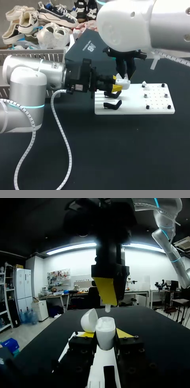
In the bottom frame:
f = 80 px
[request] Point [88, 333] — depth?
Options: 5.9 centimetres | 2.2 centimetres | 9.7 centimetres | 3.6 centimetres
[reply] 9.7 centimetres
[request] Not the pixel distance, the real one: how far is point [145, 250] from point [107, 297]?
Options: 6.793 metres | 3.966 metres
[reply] 3.966 metres
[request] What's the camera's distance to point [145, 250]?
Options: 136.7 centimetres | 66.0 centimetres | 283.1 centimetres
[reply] 283.1 centimetres
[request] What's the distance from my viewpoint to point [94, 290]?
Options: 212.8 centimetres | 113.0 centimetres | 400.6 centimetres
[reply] 212.8 centimetres
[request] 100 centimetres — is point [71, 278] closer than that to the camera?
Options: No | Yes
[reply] No
